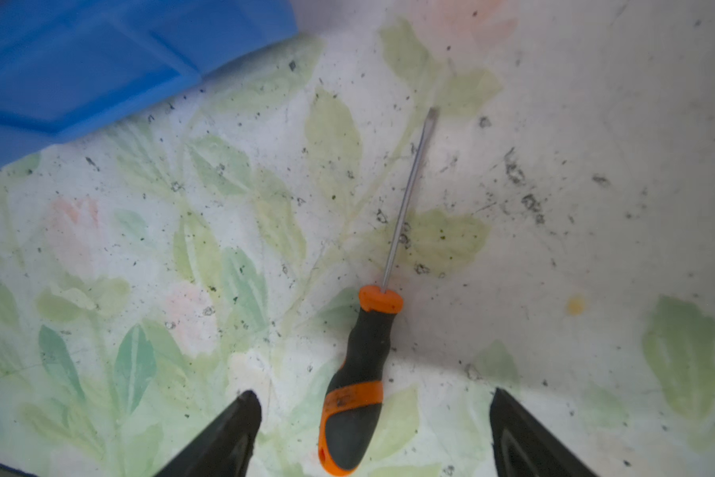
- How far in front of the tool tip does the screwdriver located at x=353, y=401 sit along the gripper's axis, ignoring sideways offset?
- 1.0 centimetres
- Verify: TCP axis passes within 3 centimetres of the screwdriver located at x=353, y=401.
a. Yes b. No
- a
